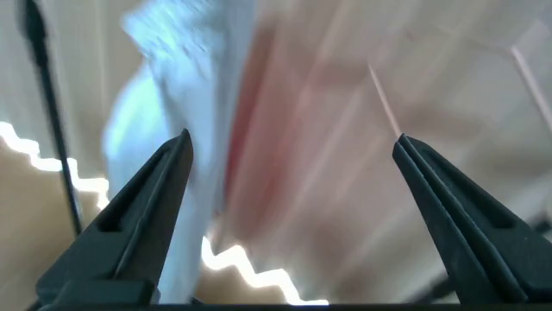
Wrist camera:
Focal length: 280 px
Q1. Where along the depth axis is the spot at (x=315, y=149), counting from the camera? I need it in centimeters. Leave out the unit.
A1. 75.0

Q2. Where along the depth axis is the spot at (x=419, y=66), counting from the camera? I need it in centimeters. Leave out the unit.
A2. 56.3

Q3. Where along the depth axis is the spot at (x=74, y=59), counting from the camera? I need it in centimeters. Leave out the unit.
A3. 72.8

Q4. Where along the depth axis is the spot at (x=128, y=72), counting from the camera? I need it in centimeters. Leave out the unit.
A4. 74.4

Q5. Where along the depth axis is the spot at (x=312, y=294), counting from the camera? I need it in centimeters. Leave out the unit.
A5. 113.1

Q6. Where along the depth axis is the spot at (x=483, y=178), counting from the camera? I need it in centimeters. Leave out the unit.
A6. 68.6

